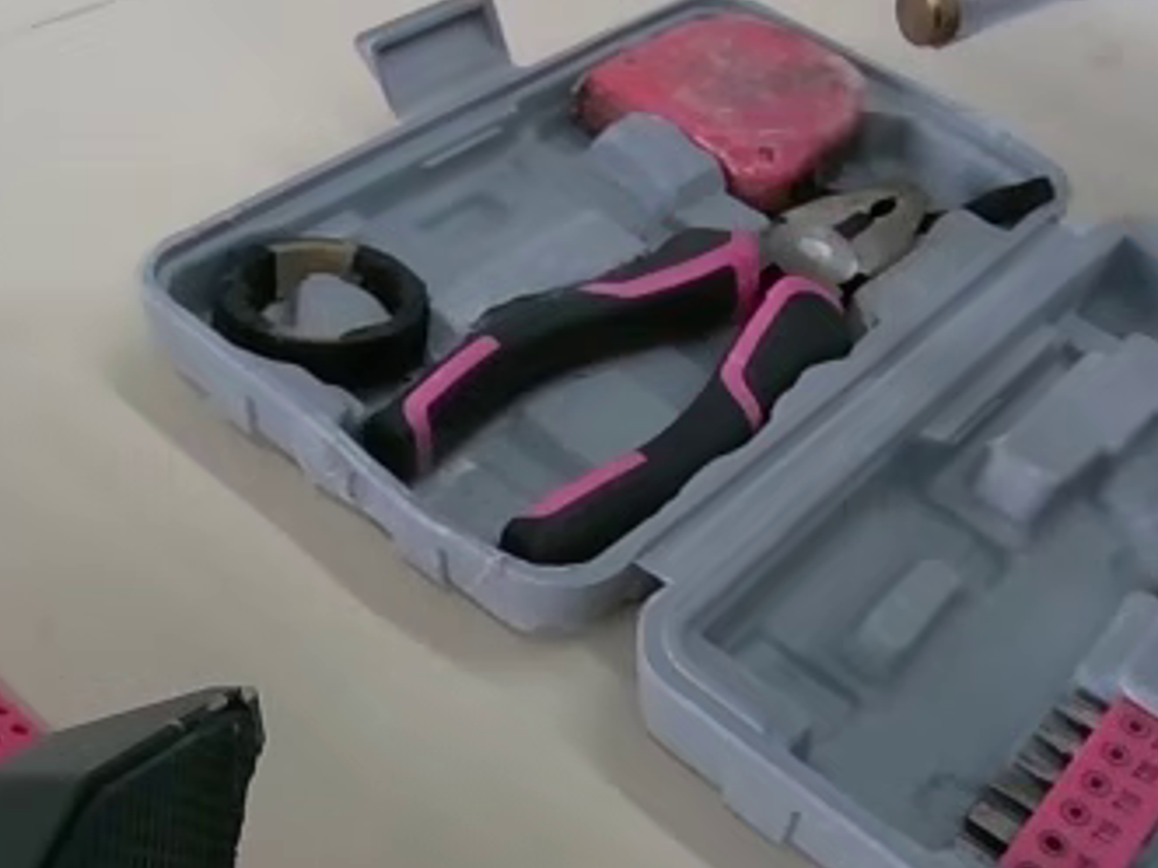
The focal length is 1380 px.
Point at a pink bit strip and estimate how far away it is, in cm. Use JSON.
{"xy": [1082, 841], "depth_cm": 21.1}
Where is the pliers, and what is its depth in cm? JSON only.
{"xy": [785, 281], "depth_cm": 29.2}
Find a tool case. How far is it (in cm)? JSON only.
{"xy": [949, 530], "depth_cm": 26.1}
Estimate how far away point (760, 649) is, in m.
0.236
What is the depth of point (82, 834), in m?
0.072
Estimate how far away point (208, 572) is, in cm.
24.8
